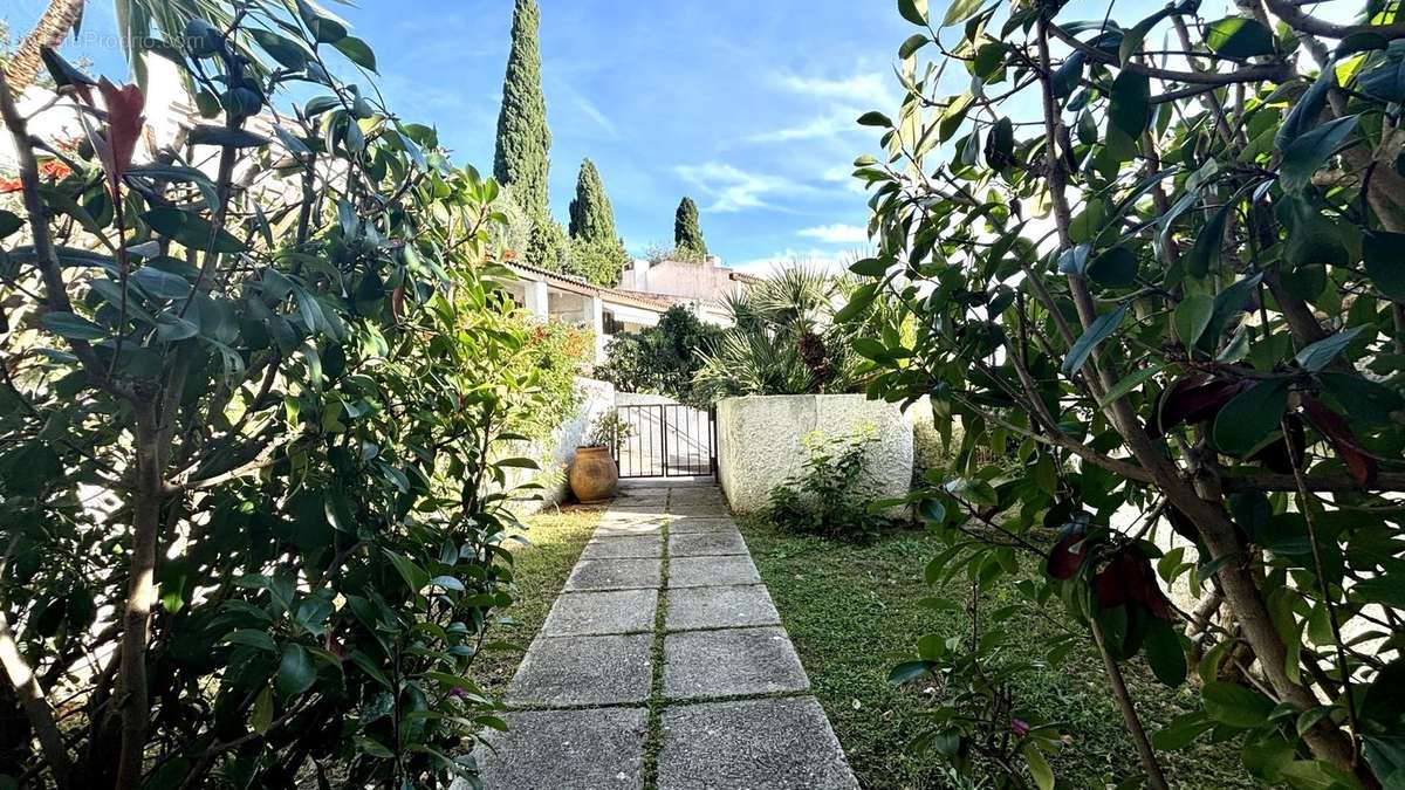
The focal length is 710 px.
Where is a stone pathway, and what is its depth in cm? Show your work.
Location: (663, 666)
Opposite edges: (508, 692), (793, 647)
Size in the image = √((793 − 508)² + (692 − 647)²) = 289 px
Physical size ≈ 106.3 cm
Distance from the camera = focal length × physical size / size in the image = 710 × 106.3 / 289 = 261.2 cm
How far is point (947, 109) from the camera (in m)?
1.516
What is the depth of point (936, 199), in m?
1.590
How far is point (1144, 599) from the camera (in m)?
1.275
